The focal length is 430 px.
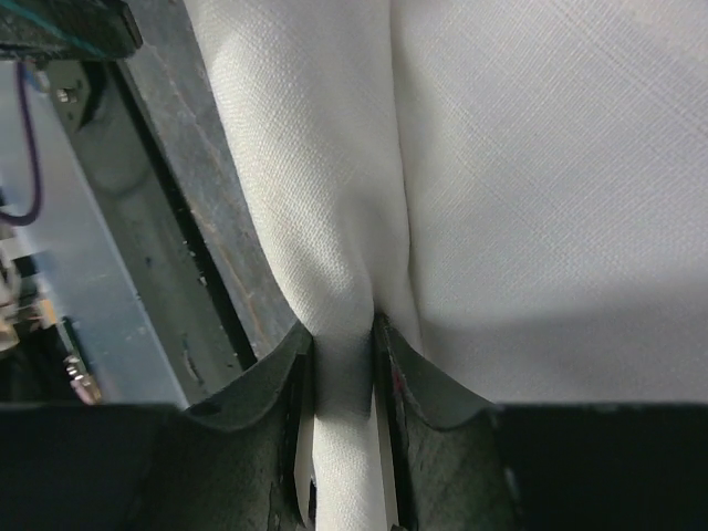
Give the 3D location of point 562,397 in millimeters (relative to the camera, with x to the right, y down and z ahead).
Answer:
(58, 36, 119)

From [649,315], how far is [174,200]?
9.40 inches

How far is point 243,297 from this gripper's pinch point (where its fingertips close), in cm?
9.7

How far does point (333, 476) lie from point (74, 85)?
0.279 meters

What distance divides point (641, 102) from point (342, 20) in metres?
0.068

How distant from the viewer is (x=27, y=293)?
27.28 inches

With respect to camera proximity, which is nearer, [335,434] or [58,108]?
[335,434]

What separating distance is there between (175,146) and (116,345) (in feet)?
0.997

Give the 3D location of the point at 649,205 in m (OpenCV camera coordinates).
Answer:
(0.063, -0.013, 0.091)

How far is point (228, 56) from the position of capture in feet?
0.339

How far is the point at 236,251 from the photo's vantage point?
219 millimetres

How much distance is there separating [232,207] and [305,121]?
0.112 meters

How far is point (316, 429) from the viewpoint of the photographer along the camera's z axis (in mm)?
133

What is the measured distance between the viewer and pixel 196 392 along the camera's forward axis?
32.1cm

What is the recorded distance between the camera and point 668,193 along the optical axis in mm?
88

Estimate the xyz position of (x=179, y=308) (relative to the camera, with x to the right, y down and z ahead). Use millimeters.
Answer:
(-116, 28, 290)

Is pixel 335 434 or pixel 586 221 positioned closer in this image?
pixel 586 221

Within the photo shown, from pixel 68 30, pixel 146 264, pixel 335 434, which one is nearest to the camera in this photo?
pixel 68 30

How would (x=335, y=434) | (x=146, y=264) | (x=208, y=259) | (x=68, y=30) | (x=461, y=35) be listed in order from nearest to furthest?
(x=68, y=30), (x=461, y=35), (x=335, y=434), (x=208, y=259), (x=146, y=264)

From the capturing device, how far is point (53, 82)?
0.955 ft

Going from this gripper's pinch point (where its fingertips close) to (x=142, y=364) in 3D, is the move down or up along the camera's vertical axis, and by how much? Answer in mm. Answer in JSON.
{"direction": "down", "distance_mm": 70}

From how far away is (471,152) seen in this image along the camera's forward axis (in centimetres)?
11.2

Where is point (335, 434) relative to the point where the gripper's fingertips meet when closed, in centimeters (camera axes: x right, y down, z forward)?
(-0.3, 3.0, -1.8)

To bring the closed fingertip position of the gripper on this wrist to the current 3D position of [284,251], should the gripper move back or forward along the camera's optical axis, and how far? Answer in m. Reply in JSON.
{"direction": "back", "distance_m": 0.032}

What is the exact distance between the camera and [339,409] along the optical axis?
0.128m

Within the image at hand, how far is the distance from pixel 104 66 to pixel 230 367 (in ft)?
0.640
